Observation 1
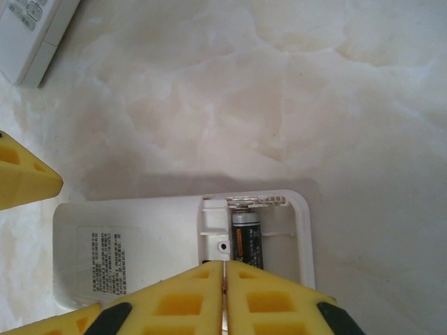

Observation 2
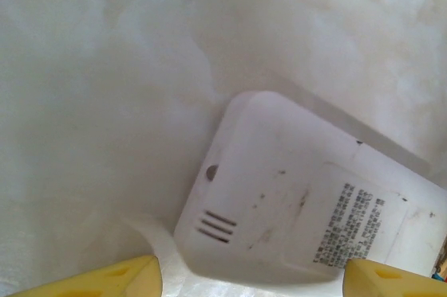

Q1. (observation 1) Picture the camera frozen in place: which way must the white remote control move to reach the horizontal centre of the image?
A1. Right

